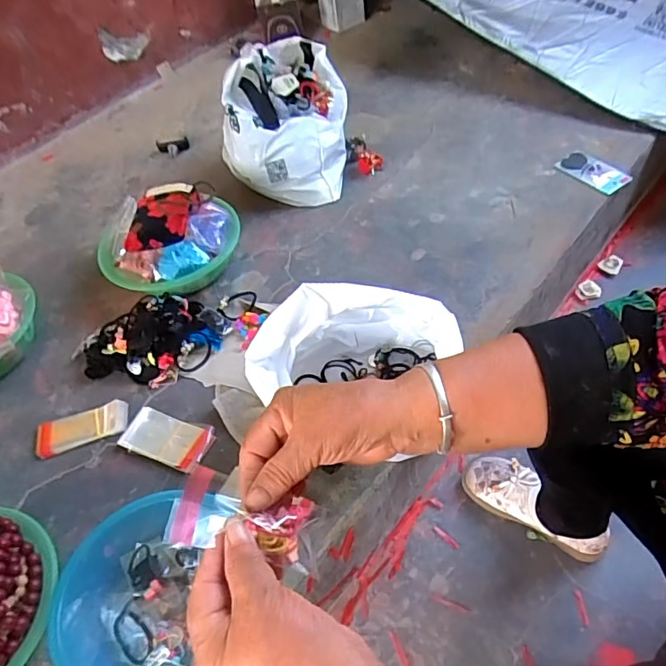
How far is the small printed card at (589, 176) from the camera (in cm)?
102.0
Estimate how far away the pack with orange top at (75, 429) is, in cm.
75.9
